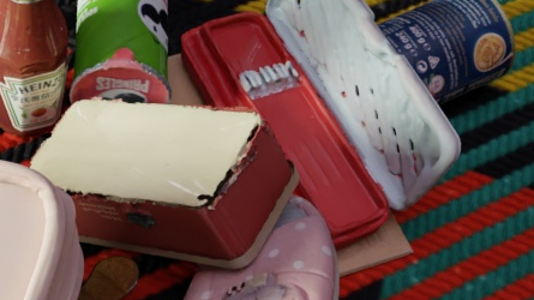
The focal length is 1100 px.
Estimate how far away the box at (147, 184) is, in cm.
71.2
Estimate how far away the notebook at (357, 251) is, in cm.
80.6
